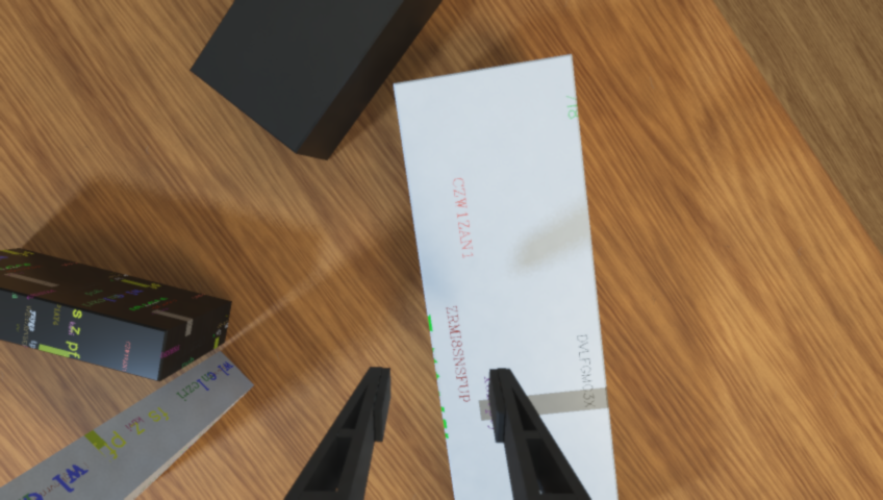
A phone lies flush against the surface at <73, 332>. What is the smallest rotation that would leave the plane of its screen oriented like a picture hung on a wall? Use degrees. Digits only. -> 90
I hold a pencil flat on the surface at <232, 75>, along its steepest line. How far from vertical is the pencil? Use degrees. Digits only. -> 90
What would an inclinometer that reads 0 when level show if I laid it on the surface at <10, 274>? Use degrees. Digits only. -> 90
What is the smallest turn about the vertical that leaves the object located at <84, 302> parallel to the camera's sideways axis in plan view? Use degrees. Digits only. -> 13
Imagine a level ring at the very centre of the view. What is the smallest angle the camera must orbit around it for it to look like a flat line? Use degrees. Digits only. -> 82
